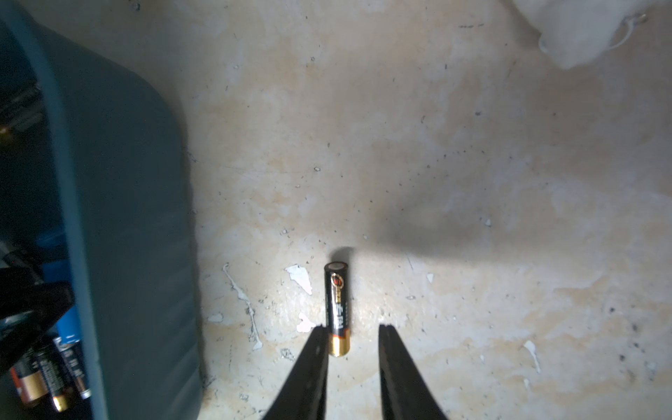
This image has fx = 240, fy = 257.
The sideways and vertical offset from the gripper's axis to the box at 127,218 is 9.1 centimetres left and 4.2 centimetres up.
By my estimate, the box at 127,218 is 9.4 centimetres from the camera.
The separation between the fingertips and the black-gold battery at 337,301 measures 3.6 centimetres.
